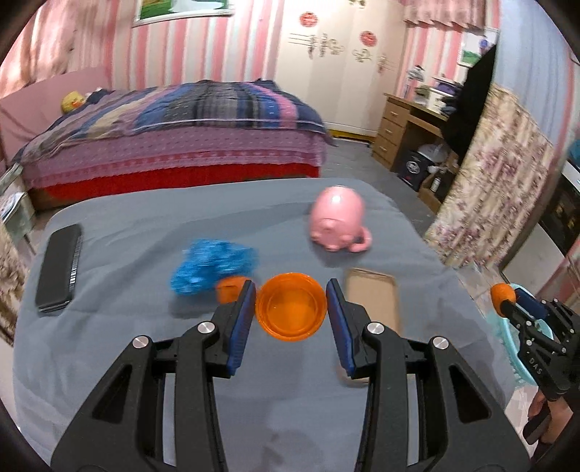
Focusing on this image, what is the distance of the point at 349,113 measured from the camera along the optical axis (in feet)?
7.930

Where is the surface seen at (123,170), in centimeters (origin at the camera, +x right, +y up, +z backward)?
(-88.8, 32.1, -92.3)

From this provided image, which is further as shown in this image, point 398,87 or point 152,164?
point 398,87

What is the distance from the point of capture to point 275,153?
44.36 inches

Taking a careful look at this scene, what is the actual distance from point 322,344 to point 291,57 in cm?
253.1

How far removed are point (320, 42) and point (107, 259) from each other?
2635 millimetres

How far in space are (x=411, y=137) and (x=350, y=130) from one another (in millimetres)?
964

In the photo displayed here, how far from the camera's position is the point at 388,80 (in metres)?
2.162

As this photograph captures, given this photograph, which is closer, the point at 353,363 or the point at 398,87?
the point at 353,363

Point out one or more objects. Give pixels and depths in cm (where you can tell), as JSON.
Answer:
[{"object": "grey table", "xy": [106, 361]}, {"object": "crumpled blue wrapper", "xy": [212, 267], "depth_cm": 22.8}, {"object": "orange round plastic lid", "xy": [290, 311], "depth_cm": 11.4}, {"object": "pink pig mug", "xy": [337, 225], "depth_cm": 29.0}, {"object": "bed", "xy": [174, 145], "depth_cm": 95.1}, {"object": "desk", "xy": [410, 123], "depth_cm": 167.9}]

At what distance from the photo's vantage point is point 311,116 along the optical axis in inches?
42.44

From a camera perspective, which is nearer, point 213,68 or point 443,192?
point 443,192

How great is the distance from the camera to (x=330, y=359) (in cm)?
20.0

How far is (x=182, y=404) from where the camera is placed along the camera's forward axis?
0.039 meters

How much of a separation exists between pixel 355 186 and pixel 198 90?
1480mm

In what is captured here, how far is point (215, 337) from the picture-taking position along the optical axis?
70 mm

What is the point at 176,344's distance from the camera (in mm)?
68

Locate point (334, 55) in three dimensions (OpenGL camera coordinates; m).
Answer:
(0.491, 1.948, -1.883)
